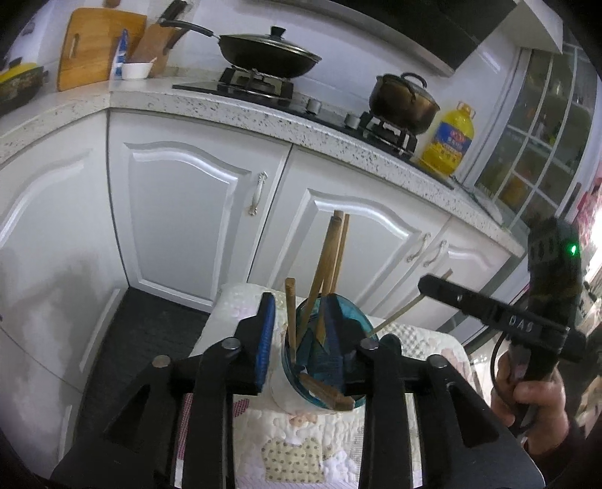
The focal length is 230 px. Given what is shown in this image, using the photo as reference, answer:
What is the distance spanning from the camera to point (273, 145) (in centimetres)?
41.4

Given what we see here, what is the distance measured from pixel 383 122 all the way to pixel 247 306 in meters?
0.670

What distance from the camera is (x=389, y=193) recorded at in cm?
47.8

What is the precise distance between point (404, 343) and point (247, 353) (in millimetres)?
428

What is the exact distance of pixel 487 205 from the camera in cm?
61.0

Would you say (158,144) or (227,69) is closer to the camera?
(158,144)

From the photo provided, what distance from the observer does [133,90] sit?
11.93 inches

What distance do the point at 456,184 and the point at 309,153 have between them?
732mm

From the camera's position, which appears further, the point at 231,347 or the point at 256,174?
the point at 256,174

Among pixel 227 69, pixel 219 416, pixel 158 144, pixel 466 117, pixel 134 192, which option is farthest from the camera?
pixel 466 117

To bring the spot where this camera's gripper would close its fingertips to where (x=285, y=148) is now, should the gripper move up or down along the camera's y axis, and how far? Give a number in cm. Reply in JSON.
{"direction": "up", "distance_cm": 22.3}

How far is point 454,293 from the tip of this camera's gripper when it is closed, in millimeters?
121

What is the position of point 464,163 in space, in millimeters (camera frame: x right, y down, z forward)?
(868, -429, 925)

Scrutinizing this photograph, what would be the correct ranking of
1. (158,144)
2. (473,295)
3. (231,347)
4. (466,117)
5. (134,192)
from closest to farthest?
1. (231,347)
2. (473,295)
3. (158,144)
4. (134,192)
5. (466,117)

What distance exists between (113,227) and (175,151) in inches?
13.55

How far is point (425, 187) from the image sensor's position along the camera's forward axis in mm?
438

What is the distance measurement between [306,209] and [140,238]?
486mm

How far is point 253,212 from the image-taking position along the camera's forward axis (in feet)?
1.664

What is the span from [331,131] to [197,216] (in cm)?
36.1

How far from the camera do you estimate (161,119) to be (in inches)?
14.25

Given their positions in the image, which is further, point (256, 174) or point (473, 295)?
point (256, 174)

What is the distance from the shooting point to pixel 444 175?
847 millimetres

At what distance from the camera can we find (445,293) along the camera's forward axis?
0.153 meters

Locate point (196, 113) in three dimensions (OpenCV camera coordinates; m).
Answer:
(-0.185, -0.244, 0.347)

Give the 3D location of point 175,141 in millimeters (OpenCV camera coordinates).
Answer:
(-254, -218, 398)

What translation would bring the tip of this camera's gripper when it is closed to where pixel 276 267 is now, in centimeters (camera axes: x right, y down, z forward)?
(-5.8, 2.2, 49.8)

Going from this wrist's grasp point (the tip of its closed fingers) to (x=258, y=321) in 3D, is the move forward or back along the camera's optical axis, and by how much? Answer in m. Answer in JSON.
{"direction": "back", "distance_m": 0.035}
